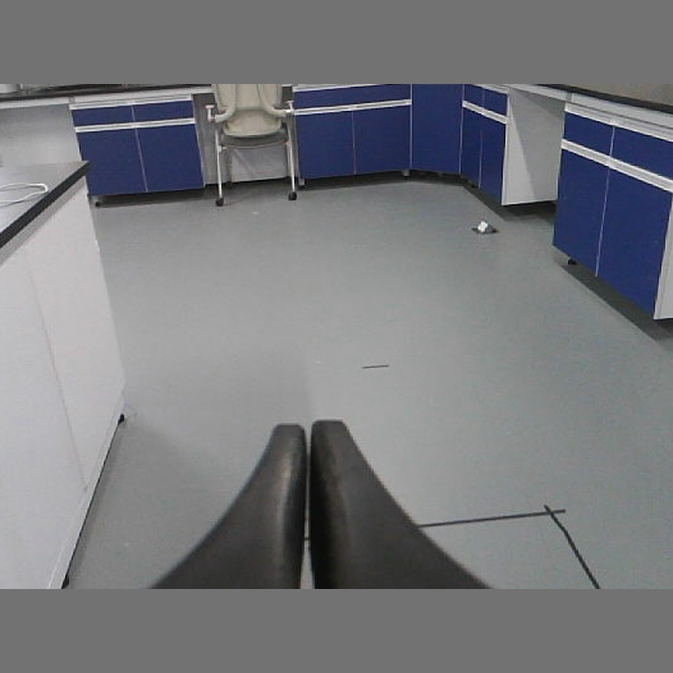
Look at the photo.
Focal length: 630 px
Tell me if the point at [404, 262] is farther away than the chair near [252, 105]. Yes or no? No.
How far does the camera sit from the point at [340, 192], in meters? About 4.36 m.
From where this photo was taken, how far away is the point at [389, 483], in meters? About 1.62 m.
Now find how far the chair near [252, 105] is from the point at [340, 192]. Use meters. About 0.84 m.
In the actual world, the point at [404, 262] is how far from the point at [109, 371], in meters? About 1.65 m.
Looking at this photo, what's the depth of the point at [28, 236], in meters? About 1.23 m.
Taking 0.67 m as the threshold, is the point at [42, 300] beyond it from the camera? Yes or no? Yes.
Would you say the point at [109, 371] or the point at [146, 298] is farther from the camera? The point at [146, 298].
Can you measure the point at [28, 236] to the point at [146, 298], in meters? About 1.60 m.
